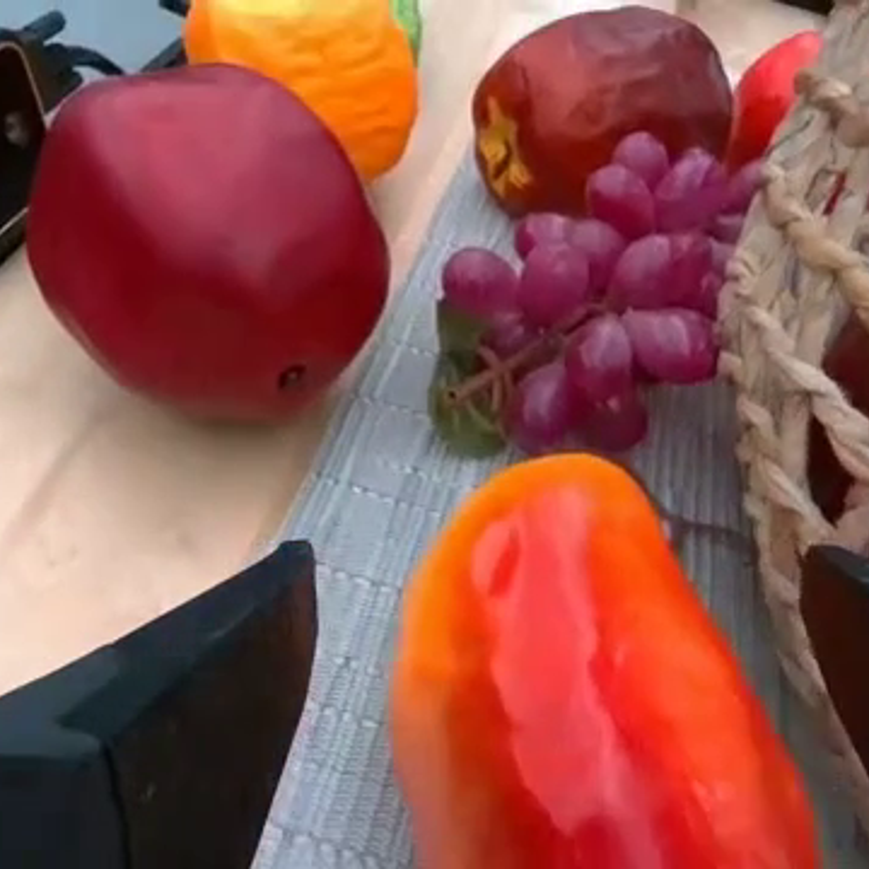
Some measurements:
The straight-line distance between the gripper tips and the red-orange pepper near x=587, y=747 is 23 millimeters.
